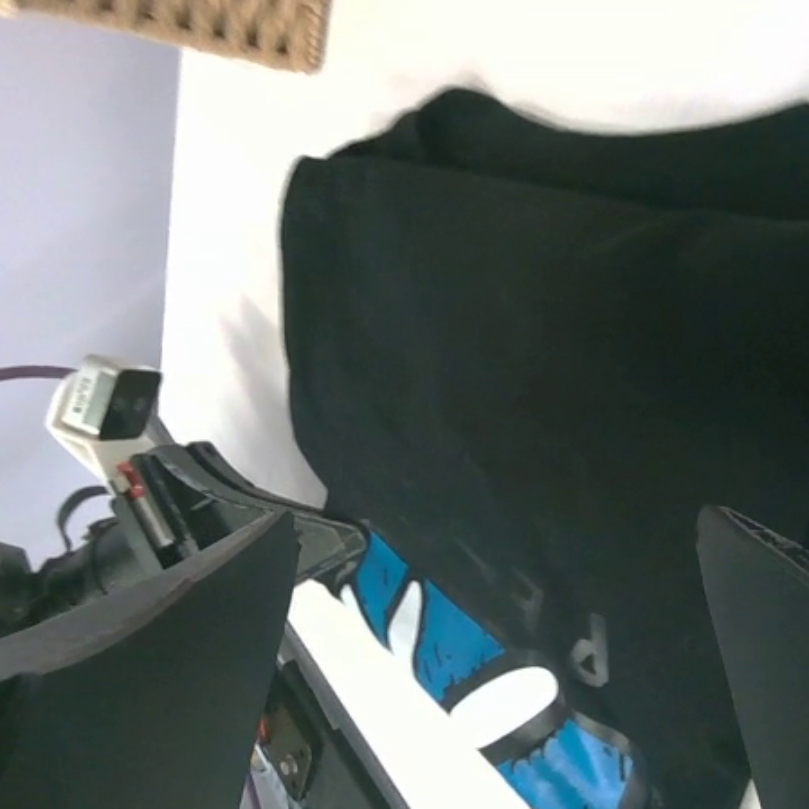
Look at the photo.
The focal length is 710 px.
**Question:** Relative to the hand, does the black cloth @ <563, 341> fall on the left or right?
**Answer:** Right

**Question:** How far ahead of the fingertips, along the approach axis, is the black cloth @ <563, 341>?
**Answer:** 8.4 cm

